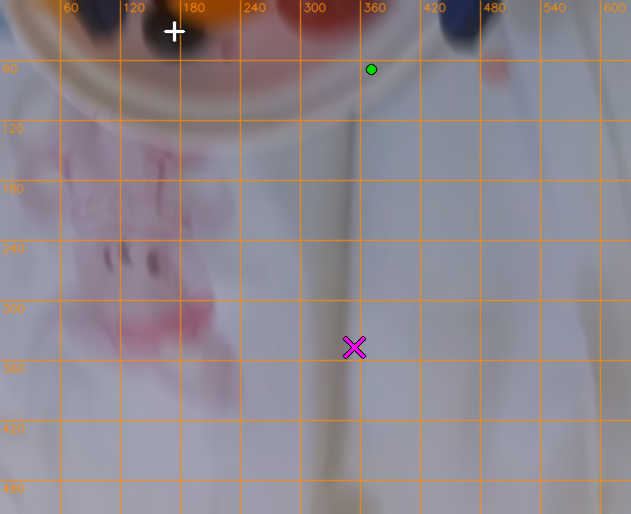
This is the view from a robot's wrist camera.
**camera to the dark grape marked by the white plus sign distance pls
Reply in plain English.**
It's about 15.9 cm away.

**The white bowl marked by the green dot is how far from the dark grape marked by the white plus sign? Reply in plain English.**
Best guess: 7.0 cm.

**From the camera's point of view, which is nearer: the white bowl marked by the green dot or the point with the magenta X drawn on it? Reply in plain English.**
The white bowl marked by the green dot, I think.

